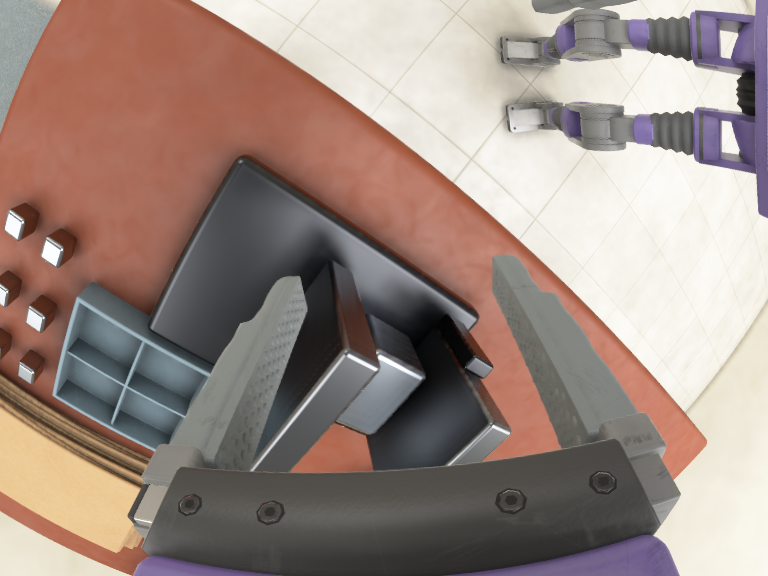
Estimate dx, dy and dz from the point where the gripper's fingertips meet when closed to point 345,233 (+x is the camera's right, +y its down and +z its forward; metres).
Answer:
(-0.036, -0.041, 0.140)

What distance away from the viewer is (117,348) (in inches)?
13.11

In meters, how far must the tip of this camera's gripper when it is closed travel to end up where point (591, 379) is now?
0.097

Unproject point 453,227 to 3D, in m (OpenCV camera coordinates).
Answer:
(0.063, -0.055, 0.353)

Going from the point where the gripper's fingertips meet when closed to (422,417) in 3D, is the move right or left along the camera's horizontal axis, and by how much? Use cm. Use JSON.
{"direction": "right", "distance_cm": 2.5}

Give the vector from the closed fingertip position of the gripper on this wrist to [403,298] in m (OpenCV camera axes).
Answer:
(0.011, 0.011, 0.174)

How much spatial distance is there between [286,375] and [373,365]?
77mm

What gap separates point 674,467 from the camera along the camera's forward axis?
28.07 inches

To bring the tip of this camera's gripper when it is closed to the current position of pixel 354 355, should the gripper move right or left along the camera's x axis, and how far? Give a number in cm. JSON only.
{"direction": "left", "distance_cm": 2.1}

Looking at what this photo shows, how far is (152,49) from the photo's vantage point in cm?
23.9

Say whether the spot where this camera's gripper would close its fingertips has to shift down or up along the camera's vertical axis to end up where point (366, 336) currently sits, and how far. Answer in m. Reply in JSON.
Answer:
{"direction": "down", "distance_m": 0.030}

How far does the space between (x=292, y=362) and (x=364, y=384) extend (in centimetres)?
6.8

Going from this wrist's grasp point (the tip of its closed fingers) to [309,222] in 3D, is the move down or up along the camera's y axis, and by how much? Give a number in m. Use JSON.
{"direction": "up", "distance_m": 0.048}

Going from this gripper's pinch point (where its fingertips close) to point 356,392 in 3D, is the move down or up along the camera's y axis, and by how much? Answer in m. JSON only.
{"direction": "down", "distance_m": 0.058}

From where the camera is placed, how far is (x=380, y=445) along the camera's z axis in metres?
0.327

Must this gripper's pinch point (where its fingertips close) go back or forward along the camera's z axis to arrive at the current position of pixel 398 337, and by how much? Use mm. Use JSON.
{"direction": "forward", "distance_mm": 165}

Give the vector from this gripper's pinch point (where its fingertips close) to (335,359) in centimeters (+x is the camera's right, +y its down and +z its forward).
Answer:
(-3.0, 3.9, 3.2)

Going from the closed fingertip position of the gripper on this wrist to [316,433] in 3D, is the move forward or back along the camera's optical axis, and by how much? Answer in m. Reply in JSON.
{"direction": "forward", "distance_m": 0.049}

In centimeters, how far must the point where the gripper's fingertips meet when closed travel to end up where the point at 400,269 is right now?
16.3

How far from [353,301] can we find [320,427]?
0.086 m
